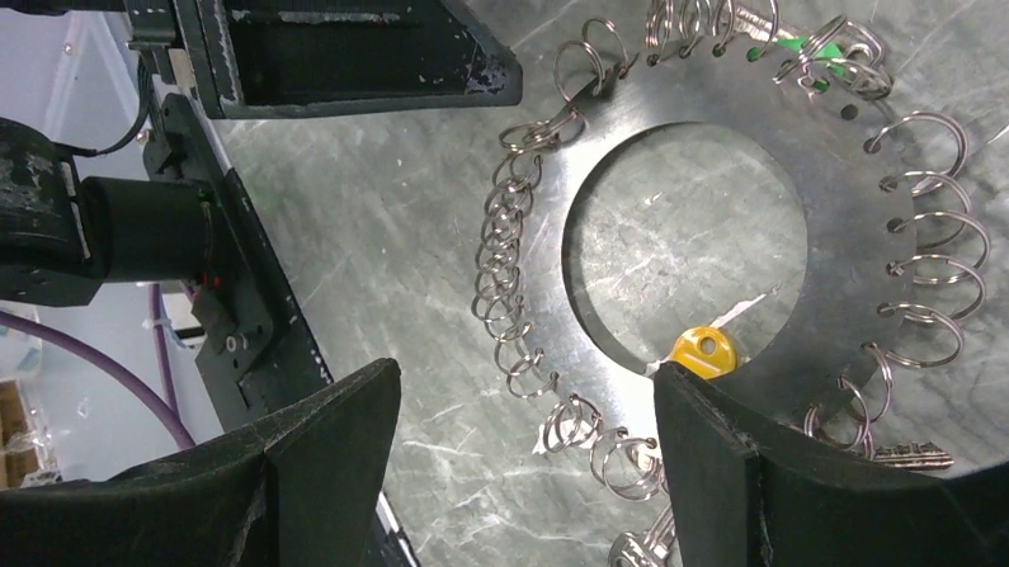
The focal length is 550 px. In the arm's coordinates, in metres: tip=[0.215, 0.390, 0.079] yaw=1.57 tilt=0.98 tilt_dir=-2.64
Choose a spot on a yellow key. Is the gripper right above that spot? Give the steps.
Yellow key: at (705, 351)
Where the gripper would land: (638, 345)
Offset right in the image ≈ 0.025 m
Offset up in the image ≈ 0.000 m
Image right, in the arm's axes = (cos(yaw), sin(yaw)) = (cos(1.57), sin(1.57)) = (0.001, 1.000)
Image up, in the arm's axes = (-sin(yaw), cos(yaw)) = (-1.000, 0.001)
Move = offset right × image right + offset up × image up = 0.025 × (0.001, 1.000) + 0.000 × (-1.000, 0.001) = (0.000, 0.025) m
New position = tip + move = (0.215, 0.390) + (0.000, 0.025) = (0.215, 0.415) m
Length of the move = √(0.000² + 0.025²) = 0.025 m
Lined up (within 0.02 m)? 0.025 ≥ 0.02, so no
